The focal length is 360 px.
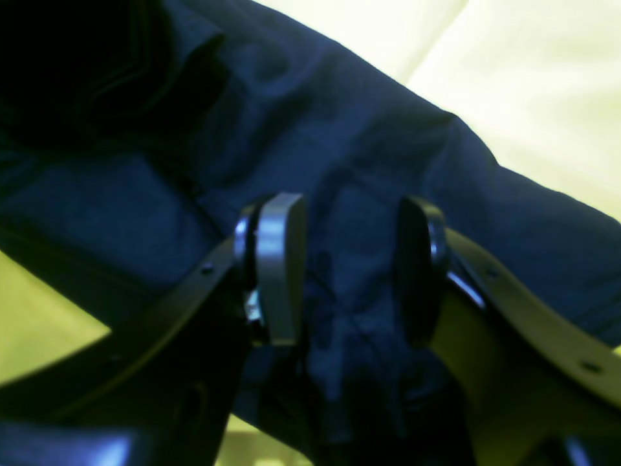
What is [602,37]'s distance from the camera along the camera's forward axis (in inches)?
7.96

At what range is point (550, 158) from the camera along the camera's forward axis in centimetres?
19.6

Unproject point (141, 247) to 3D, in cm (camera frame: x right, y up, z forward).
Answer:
(-7.3, -0.6, 16.2)

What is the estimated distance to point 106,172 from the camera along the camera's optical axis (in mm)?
176

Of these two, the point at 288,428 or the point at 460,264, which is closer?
the point at 460,264

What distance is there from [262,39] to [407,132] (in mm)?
85

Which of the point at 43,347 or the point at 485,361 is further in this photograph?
the point at 43,347

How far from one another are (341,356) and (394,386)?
0.025 metres

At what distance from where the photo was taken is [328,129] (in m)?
0.167

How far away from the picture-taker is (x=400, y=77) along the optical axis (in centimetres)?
21.1

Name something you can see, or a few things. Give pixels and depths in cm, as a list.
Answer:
- T-shirt (331, 129): 16.7 cm

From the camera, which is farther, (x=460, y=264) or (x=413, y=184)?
(x=413, y=184)

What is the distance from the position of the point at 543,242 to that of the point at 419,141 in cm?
7.1

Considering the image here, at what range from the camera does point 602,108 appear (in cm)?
19.6

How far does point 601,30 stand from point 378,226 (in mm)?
201

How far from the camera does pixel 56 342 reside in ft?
0.677

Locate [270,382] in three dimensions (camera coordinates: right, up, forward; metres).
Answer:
(-0.017, -0.063, 0.152)

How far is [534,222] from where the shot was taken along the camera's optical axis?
0.476 feet
